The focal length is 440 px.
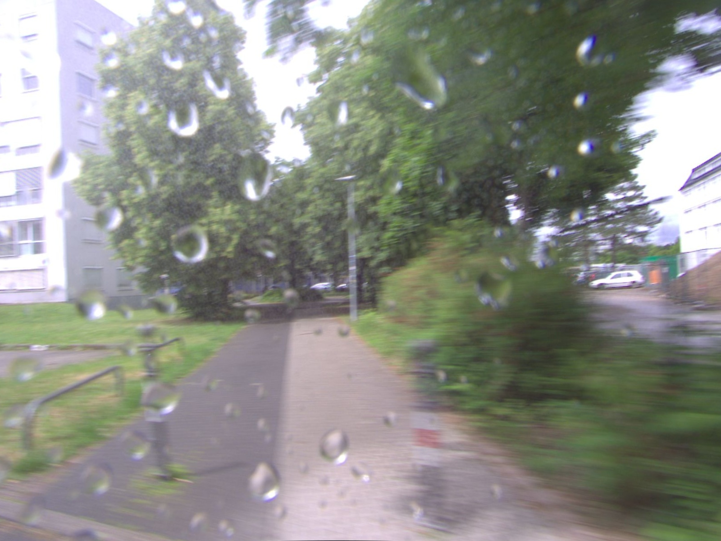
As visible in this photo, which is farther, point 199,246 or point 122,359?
point 199,246

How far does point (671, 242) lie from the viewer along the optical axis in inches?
126

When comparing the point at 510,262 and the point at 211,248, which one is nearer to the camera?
the point at 510,262

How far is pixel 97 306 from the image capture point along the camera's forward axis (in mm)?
25628

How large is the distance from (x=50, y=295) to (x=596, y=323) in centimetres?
3118

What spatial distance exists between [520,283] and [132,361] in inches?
245

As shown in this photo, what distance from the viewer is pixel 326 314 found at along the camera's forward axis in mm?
18583

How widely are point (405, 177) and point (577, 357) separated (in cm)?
770

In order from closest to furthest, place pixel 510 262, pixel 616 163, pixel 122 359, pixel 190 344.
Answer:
pixel 616 163 < pixel 510 262 < pixel 122 359 < pixel 190 344

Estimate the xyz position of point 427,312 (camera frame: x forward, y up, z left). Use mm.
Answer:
(6128, -557, -914)

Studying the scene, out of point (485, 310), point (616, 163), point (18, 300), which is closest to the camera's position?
point (616, 163)

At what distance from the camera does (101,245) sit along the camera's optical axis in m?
28.9

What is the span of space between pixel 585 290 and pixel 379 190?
10.6 m

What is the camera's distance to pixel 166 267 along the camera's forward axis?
1529 cm

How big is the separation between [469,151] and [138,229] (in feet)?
48.1

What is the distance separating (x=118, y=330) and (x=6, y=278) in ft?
69.5

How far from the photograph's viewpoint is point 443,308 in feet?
18.6

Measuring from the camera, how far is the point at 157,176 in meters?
14.3

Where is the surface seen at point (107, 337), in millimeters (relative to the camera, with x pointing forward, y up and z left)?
(11082, -1665, 6578)

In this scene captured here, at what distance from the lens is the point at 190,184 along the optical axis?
15516mm

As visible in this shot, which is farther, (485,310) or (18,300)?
(18,300)

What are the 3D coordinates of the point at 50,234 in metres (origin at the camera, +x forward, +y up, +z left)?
(26.74, 2.16, 19.50)

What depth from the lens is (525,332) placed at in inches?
170
